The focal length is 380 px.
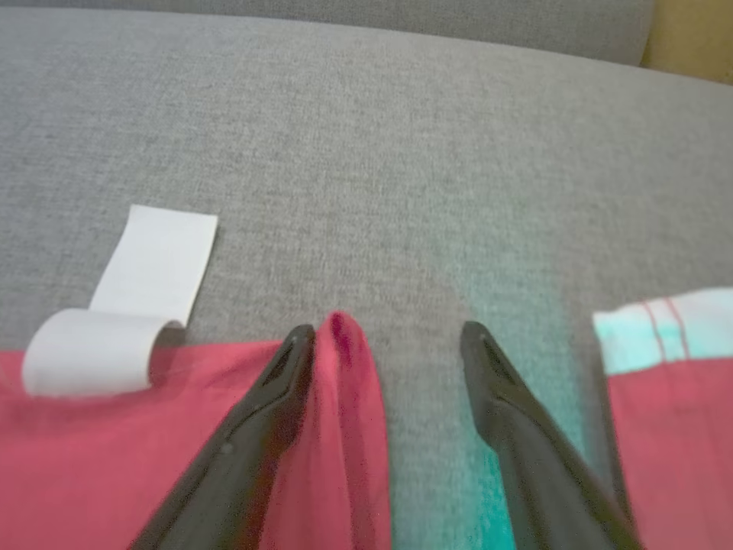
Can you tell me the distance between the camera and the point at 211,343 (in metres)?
0.096

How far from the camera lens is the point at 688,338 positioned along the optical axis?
0.078 metres

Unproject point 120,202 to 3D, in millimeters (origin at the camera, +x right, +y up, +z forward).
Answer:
(-73, 21, 115)

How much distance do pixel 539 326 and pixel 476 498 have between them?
49mm

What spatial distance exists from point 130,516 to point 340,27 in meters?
0.210

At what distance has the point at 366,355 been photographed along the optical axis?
94mm

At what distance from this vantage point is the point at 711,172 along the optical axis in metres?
0.144

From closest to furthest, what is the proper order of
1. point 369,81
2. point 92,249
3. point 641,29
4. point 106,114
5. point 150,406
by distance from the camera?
point 150,406 → point 92,249 → point 106,114 → point 369,81 → point 641,29

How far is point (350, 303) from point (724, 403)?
3.42 inches

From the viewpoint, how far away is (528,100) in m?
0.157

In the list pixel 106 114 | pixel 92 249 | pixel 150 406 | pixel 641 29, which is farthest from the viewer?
pixel 641 29

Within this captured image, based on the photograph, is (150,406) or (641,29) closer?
(150,406)

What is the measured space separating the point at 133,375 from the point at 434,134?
0.119 m

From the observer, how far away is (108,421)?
0.268 feet

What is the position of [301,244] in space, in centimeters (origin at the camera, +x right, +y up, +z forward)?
(-1.9, 0.9, 11.2)

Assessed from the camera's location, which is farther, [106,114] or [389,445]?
[106,114]

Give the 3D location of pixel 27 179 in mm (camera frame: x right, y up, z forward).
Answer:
(-104, 29, 118)

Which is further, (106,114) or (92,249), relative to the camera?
(106,114)

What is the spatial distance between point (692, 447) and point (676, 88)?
0.185 meters

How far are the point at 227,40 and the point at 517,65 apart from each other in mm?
127

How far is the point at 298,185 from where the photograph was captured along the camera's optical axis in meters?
0.122

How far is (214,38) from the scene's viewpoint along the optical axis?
16.7 centimetres

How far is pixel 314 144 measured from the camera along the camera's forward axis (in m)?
0.132
